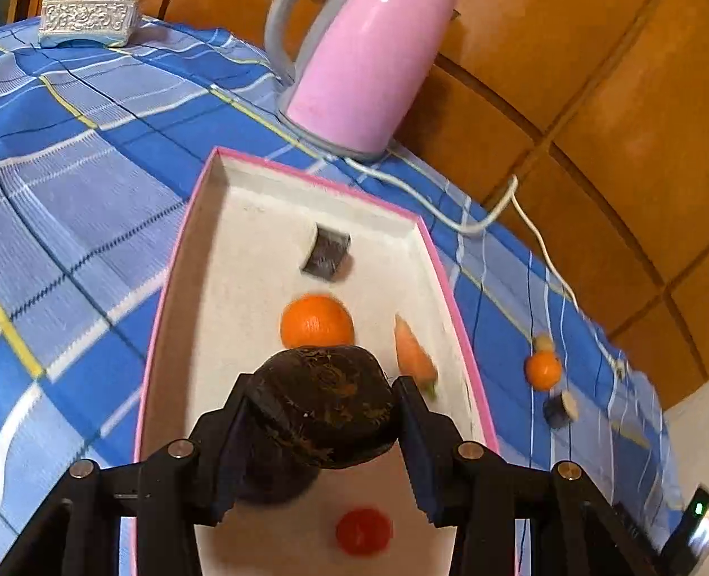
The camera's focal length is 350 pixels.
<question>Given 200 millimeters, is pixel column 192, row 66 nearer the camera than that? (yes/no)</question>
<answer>No</answer>
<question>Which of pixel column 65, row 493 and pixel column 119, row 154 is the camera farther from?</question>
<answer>pixel column 119, row 154</answer>
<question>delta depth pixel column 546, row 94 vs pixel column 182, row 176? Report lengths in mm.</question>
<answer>161</answer>
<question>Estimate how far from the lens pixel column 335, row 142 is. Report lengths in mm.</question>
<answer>352</answer>
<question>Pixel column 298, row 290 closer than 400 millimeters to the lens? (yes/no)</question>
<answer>Yes</answer>
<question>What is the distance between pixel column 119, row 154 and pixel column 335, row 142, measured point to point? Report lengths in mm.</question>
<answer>222</answer>
